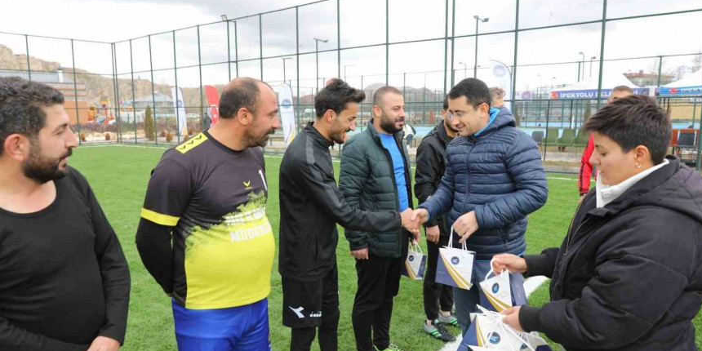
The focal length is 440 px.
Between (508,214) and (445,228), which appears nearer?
(508,214)

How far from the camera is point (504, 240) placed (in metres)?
2.62

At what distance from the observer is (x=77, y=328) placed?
1701 mm

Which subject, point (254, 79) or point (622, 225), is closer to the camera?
point (622, 225)

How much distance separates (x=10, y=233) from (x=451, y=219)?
224 cm

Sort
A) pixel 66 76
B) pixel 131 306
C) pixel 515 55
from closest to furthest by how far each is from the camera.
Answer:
pixel 131 306 < pixel 515 55 < pixel 66 76

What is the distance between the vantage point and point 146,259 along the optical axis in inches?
81.8

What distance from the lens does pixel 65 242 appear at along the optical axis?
1637 millimetres

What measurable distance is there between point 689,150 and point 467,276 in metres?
13.8

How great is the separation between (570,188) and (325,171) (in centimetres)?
869

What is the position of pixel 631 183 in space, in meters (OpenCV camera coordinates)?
(0.91, 0.03, 1.43)

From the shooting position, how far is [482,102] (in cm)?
258

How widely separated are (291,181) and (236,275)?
26.3 inches

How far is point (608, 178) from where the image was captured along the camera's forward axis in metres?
1.53

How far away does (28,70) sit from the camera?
20.8m

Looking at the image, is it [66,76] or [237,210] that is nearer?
[237,210]

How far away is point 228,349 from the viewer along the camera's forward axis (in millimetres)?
2202

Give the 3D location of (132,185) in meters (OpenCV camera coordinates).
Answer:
(-5.27, 0.25, 10.66)

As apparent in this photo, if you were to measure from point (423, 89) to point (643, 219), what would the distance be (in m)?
20.9

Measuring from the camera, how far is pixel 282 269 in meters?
2.68

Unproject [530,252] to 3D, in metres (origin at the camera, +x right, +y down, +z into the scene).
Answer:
(2.21, 0.95, 5.40)

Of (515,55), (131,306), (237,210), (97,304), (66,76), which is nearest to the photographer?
(97,304)

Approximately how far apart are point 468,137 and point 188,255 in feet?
5.68
